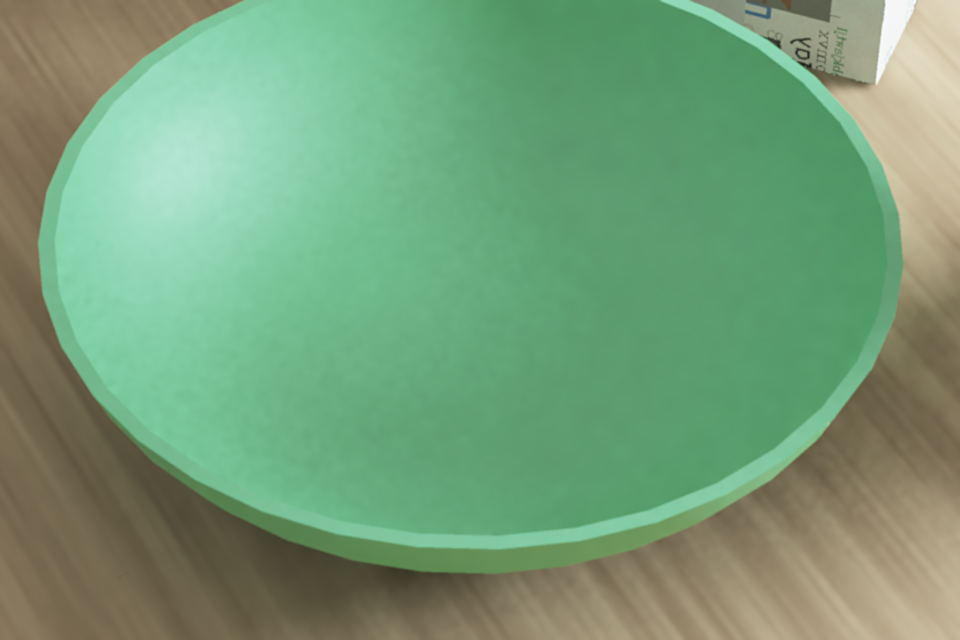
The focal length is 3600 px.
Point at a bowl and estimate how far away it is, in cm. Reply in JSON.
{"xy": [471, 270], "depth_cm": 70.9}
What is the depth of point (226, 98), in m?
0.713
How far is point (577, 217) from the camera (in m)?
0.719
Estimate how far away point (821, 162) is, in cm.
69.5
